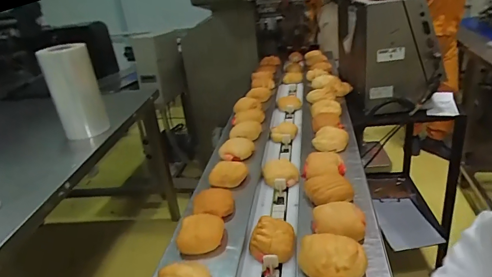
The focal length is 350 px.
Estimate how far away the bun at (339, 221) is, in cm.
66.8
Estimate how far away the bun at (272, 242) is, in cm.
70.1
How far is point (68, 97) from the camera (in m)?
1.254
